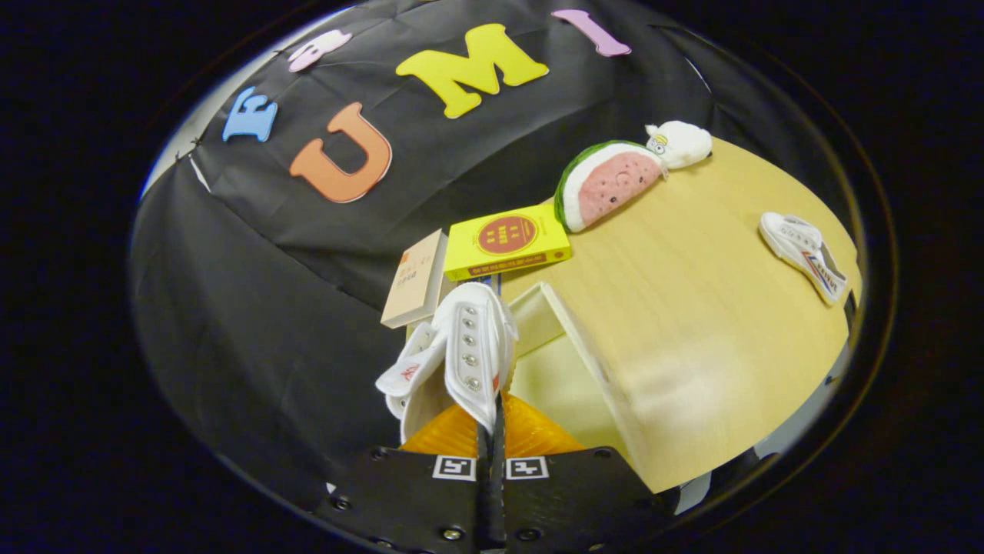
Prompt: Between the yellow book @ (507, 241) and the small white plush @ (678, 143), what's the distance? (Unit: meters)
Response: 0.512 meters

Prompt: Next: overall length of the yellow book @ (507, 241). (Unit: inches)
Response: 10.2 inches

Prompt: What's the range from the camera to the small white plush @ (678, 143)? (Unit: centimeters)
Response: 36.8 centimeters

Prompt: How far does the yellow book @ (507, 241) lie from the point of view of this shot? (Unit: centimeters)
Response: 51.4 centimeters

